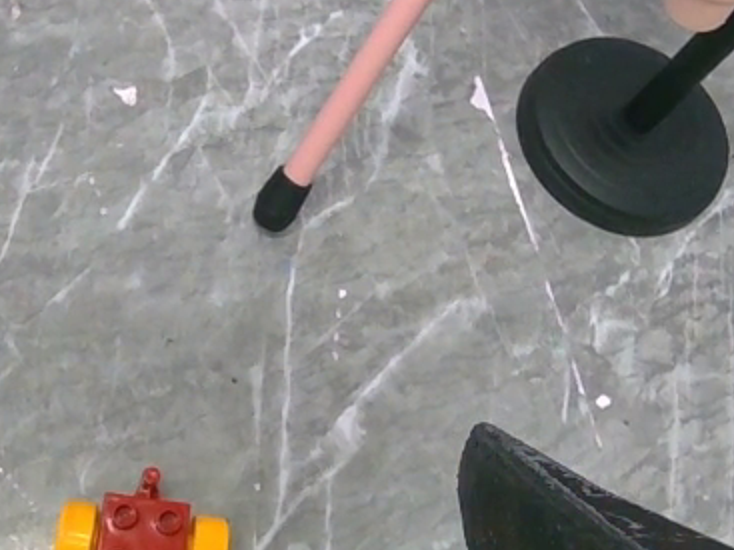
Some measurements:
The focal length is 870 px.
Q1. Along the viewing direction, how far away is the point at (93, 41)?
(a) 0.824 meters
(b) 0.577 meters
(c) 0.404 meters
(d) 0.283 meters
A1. (c)

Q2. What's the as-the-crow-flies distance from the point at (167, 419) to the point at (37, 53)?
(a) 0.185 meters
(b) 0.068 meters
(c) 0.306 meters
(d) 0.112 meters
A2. (a)

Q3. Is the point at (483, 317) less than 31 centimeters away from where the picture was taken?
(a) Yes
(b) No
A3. (b)

